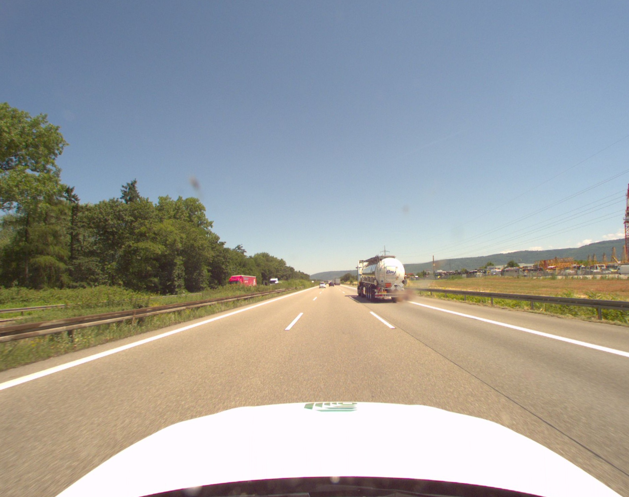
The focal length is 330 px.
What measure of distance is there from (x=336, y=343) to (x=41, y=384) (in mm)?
5593

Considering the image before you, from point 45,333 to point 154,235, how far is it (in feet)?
172

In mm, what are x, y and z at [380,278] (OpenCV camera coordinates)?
(4588, 2083, 22061)

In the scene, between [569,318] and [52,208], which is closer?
[569,318]

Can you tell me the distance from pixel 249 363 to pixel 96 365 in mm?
2963

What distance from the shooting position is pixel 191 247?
72.7 meters

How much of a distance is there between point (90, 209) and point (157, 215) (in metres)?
11.3

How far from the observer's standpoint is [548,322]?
10.9 meters

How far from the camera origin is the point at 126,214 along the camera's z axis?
55179mm

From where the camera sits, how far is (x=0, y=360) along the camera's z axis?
21.8ft

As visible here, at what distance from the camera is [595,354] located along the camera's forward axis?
20.0 ft

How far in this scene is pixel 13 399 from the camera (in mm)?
4381

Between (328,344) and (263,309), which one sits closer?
(328,344)

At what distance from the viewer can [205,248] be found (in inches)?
2937

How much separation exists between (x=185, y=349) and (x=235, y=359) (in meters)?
1.77

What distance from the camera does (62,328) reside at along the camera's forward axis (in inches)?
315

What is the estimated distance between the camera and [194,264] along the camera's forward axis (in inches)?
2899

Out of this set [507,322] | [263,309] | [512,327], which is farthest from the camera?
[263,309]

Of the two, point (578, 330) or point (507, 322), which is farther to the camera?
point (507, 322)

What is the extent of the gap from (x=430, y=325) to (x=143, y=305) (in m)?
10.1

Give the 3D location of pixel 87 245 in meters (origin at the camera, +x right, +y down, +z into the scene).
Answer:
(-35.57, -0.20, 52.79)

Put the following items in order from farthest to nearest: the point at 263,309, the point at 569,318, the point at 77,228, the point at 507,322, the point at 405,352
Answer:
the point at 77,228
the point at 263,309
the point at 569,318
the point at 507,322
the point at 405,352

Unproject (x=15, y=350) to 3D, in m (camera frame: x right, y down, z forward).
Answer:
(-6.60, 2.25, 7.28)
